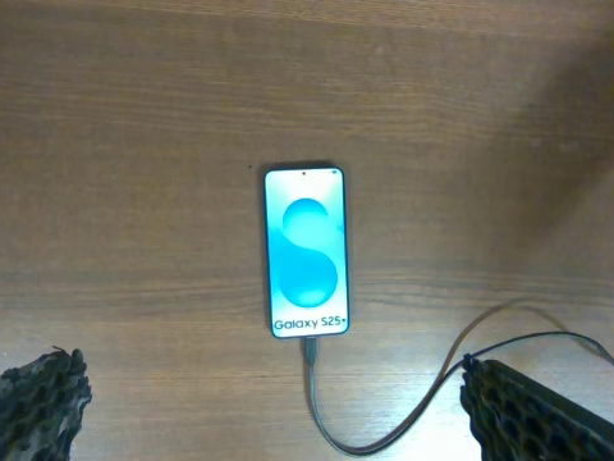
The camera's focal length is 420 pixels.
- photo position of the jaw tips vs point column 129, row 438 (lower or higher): higher
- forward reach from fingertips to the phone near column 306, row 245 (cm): 27
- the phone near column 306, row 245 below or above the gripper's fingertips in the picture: above
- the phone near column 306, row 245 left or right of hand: right
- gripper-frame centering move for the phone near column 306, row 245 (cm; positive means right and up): [2, -11]
